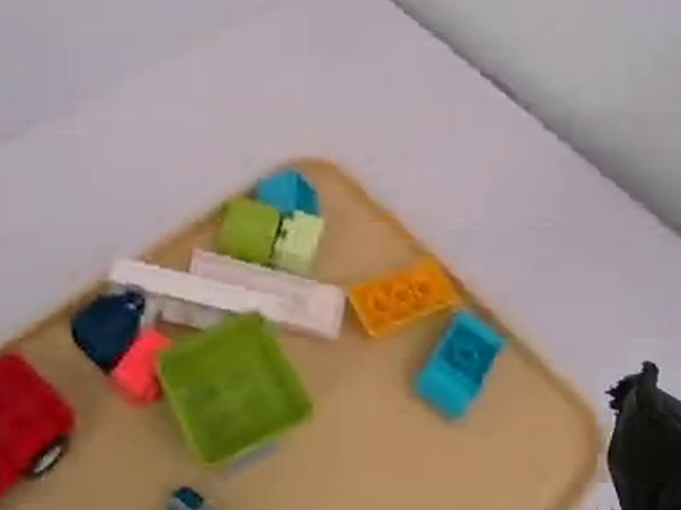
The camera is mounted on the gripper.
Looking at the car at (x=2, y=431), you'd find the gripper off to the right in this shot.
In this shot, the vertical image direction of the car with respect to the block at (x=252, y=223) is down.
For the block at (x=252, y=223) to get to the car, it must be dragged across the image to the left.
